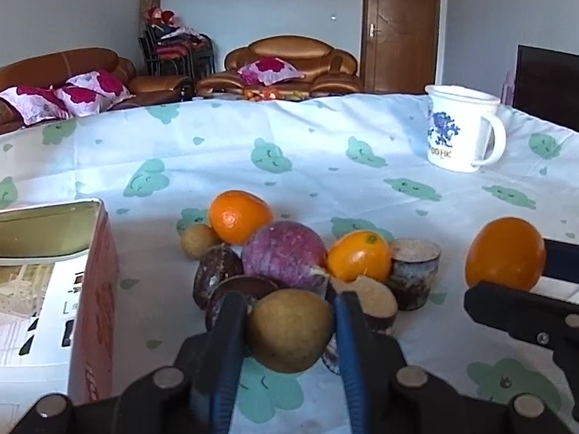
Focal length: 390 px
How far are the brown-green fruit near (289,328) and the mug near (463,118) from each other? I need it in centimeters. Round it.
40 centimeters
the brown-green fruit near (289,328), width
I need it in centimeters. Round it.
2 centimeters
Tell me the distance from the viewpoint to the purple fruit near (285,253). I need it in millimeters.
212 millimeters
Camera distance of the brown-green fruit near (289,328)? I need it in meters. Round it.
0.10 meters
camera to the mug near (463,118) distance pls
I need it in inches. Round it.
17 inches
